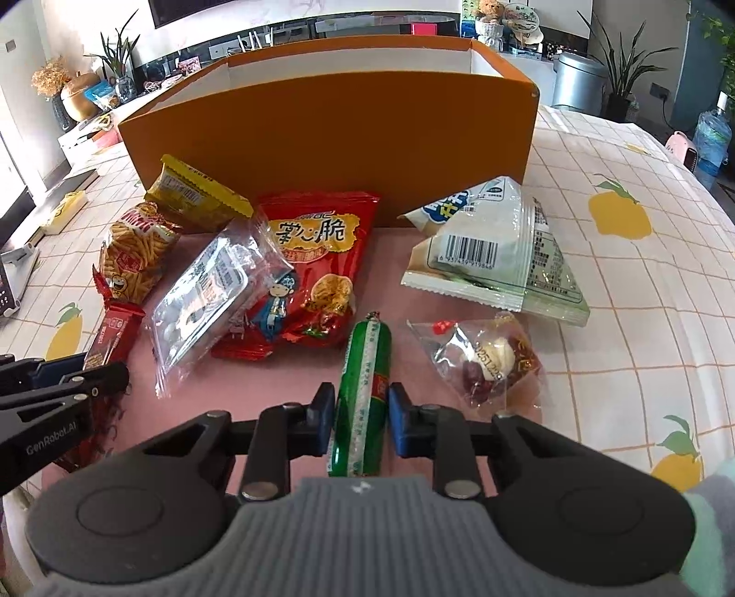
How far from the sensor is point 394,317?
7.60 inches

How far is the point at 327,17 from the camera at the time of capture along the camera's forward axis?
4.161ft

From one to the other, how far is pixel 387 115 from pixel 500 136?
6.9cm

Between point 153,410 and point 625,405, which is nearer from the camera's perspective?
point 625,405

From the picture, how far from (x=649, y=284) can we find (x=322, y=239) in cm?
24.0

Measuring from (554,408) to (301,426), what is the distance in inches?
5.15

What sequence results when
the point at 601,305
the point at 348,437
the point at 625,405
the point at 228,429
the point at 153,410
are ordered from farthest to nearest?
the point at 601,305, the point at 153,410, the point at 625,405, the point at 348,437, the point at 228,429

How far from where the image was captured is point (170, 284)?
225 millimetres

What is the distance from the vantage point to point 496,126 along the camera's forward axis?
17.2cm

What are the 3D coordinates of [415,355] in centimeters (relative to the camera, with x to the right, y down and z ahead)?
(2.7, 2.4, 17.8)

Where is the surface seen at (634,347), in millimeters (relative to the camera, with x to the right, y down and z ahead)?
(170, 24, 166)

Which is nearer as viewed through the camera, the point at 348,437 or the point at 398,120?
the point at 348,437

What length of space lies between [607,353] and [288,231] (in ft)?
0.683

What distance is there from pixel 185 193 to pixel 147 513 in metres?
0.195

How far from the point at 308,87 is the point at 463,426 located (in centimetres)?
18.5

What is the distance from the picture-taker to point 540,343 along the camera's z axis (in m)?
0.177

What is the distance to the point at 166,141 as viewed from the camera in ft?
0.625

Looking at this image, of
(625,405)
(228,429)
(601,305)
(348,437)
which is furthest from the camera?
(601,305)

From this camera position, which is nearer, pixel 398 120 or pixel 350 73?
pixel 350 73

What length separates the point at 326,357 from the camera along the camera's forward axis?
18.0 cm

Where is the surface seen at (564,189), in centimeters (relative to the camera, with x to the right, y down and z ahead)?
(18.8, -11.3, 27.0)

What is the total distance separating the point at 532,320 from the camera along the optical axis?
0.613 feet

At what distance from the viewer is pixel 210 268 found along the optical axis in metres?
0.182
